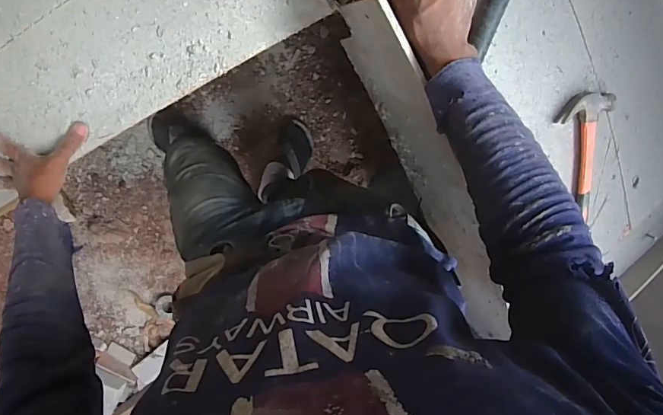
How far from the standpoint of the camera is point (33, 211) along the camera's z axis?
46.5 centimetres

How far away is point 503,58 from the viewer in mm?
524

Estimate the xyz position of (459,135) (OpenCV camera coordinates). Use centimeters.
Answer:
(12.9, -6.6, 45.3)

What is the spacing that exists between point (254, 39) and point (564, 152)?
447 mm

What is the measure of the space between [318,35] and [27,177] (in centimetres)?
97.7

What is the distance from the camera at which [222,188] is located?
732 mm

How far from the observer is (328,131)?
4.574ft

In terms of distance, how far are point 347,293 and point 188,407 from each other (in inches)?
6.59

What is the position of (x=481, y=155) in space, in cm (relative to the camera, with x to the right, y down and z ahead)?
(14.2, -4.4, 42.5)

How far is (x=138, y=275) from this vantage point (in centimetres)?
143.8

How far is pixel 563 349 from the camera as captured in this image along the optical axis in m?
0.276

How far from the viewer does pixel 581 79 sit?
1.833 ft

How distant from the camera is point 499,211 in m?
0.414

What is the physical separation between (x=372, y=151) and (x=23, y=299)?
3.783 ft

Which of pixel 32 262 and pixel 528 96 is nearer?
pixel 32 262

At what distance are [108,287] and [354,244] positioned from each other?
4.114 feet

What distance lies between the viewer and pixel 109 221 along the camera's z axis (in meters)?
1.363

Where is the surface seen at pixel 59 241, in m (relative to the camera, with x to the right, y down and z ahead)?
(-0.313, 0.054, 0.482)

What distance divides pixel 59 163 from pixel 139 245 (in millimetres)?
954
